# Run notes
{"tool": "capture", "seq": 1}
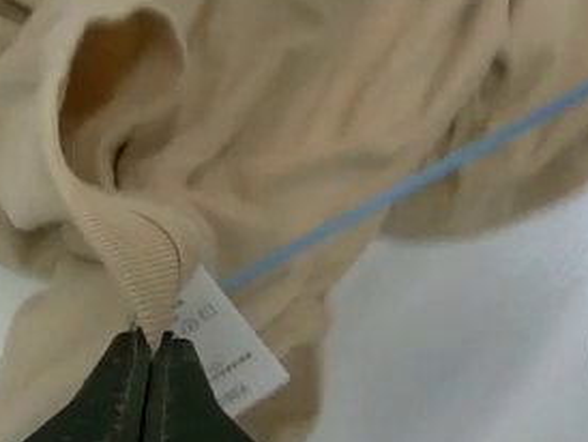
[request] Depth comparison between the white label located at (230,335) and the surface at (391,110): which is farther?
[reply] surface at (391,110)
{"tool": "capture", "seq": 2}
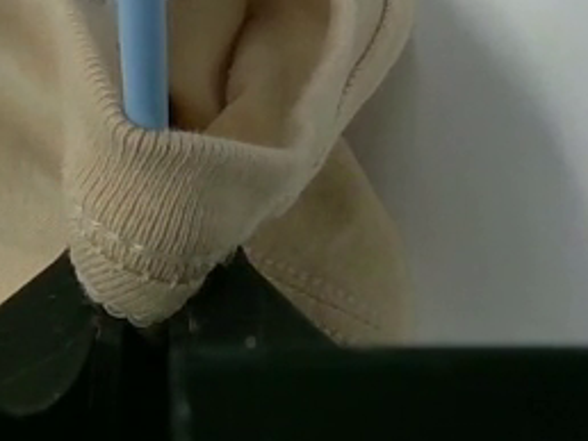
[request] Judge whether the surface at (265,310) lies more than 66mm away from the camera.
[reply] Yes
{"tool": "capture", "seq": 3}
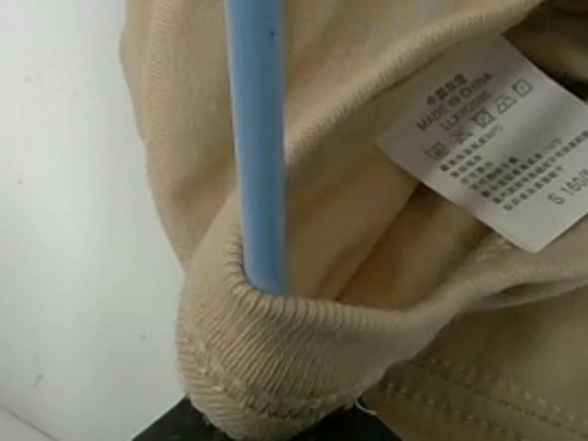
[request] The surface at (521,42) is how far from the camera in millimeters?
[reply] 144
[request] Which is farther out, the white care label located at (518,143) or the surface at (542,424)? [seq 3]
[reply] surface at (542,424)
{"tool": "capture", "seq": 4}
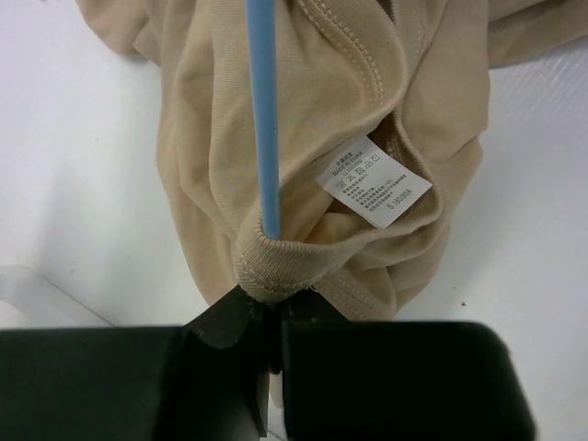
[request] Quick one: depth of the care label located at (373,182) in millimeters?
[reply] 126
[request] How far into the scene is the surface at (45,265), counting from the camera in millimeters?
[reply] 336
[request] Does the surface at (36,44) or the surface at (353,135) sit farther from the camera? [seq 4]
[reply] surface at (36,44)
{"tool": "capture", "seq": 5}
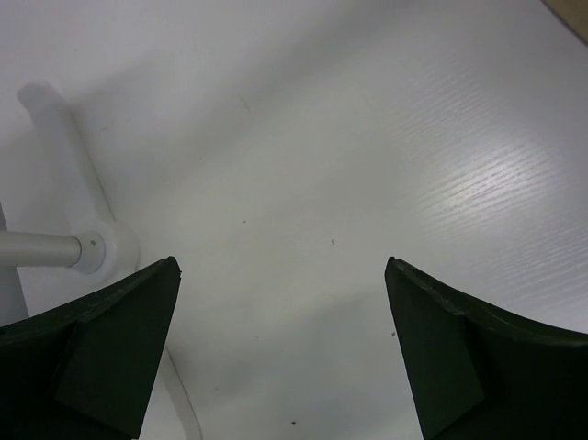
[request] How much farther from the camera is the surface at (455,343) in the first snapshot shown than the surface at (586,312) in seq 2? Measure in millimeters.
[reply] 203
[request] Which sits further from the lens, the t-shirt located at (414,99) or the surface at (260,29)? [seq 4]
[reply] t-shirt located at (414,99)
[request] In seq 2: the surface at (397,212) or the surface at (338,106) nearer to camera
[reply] surface at (338,106)
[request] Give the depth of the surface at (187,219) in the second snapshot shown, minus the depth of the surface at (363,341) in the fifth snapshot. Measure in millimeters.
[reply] -153
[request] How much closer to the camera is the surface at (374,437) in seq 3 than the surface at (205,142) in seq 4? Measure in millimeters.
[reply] 70
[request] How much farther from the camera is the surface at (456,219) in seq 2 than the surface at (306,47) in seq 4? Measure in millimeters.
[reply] 78
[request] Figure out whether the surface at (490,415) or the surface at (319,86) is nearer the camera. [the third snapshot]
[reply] surface at (319,86)
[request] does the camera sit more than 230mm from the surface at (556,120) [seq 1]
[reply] Yes
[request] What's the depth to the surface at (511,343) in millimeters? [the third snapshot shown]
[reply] 155
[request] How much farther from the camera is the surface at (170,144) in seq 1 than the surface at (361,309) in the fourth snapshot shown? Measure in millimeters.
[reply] 209
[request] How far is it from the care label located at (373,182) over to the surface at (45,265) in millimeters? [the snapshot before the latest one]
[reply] 339
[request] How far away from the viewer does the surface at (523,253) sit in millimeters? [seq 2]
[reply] 199
